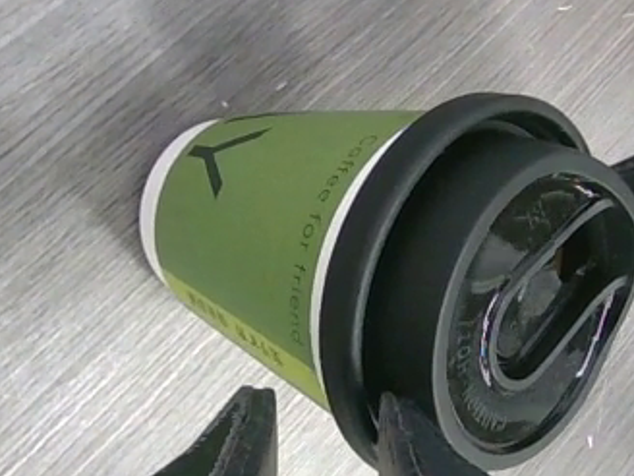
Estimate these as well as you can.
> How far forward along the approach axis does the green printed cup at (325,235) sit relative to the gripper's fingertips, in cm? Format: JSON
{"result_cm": 1.9}
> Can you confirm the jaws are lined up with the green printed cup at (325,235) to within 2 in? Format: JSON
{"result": true}
